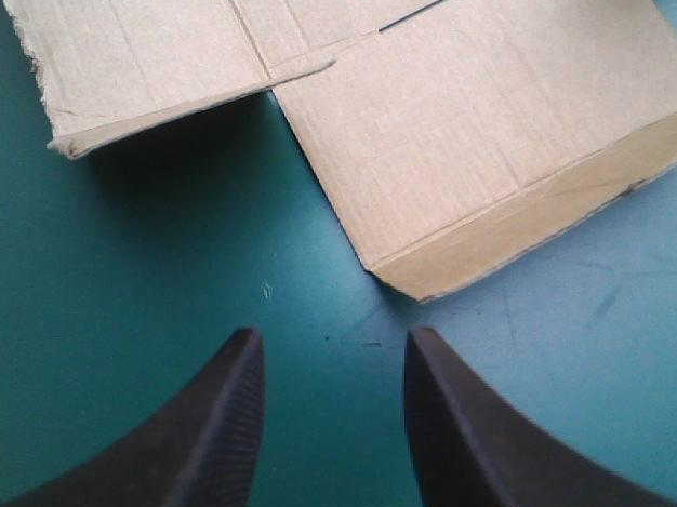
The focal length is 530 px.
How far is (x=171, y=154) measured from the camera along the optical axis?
248 millimetres

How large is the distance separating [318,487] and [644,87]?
0.22 metres

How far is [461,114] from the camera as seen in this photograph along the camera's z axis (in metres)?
0.24

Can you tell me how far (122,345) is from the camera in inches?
9.22

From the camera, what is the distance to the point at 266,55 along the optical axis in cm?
25.4

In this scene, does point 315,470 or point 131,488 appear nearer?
point 131,488

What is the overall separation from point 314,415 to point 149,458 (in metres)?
0.15

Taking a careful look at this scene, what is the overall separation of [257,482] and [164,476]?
3.4cm

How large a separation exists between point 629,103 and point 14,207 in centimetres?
28.3

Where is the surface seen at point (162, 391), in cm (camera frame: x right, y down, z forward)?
(-7.4, 5.8, 22.9)

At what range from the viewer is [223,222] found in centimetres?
24.0

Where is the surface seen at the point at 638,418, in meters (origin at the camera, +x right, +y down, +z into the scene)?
(0.115, 0.063, 0.212)

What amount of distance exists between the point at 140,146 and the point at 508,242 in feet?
0.56

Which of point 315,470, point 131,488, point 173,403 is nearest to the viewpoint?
point 131,488

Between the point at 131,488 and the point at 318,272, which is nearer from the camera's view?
the point at 131,488

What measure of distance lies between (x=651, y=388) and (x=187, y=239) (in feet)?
0.66

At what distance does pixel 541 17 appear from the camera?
24.6cm

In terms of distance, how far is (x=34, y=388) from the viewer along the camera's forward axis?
234mm

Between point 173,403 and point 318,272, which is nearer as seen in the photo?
point 173,403

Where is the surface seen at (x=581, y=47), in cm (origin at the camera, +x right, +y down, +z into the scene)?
(11.0, -9.4, 24.2)

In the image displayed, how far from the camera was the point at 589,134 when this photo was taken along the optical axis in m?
0.23

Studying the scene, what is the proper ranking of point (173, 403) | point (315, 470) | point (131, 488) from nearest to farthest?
point (131, 488)
point (173, 403)
point (315, 470)

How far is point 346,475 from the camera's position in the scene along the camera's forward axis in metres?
0.22
